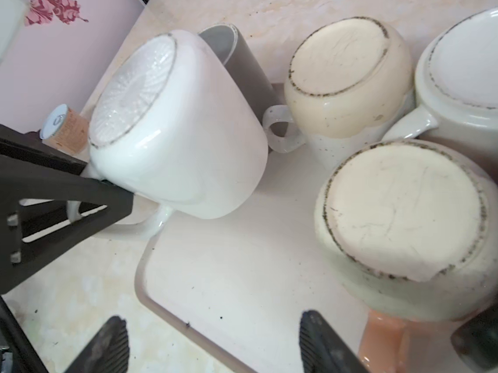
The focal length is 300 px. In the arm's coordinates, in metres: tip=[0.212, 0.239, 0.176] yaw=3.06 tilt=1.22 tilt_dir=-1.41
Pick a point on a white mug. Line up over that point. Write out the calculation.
White mug: at (181, 129)
Going straight down, the gripper lands at: (341, 372)
Offset right in the picture ≈ -0.009 m
Offset up in the picture ≈ 0.081 m
Picture right, in the arm's axes = (cos(yaw), sin(yaw)) = (cos(3.06), sin(3.06)) = (-0.997, 0.082)
Picture up, in the arm's axes = (-sin(yaw), cos(yaw)) = (-0.082, -0.997)
Move = offset right × picture right + offset up × picture up = -0.009 × (-0.997, 0.082) + 0.081 × (-0.082, -0.997) = (0.002, -0.081) m
Target = tip + move = (0.212, 0.239) + (0.002, -0.081) = (0.214, 0.158) m
Length of the move = √(0.002² + (-0.081)²) = 0.081 m
Lined up before moving (within 0.02 m)? 0.081 ≥ 0.02, so no
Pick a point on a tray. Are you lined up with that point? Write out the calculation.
Tray: at (213, 275)
Going straight down, the gripper lands at: (341, 372)
Offset right in the picture ≈ -0.098 m
Offset up in the picture ≈ 0.079 m
Picture right, in the arm's axes = (cos(yaw), sin(yaw)) = (cos(3.06), sin(3.06)) = (-0.997, 0.082)
Picture up, in the arm's axes = (-sin(yaw), cos(yaw)) = (-0.082, -0.997)
Move = offset right × picture right + offset up × picture up = -0.098 × (-0.997, 0.082) + 0.079 × (-0.082, -0.997) = (0.091, -0.087) m
Target = tip + move = (0.212, 0.239) + (0.091, -0.087) = (0.303, 0.152) m
Length of the move = √(0.091² + (-0.087)²) = 0.126 m
Lined up (within 0.02 m)? 0.126 ≥ 0.02, so no
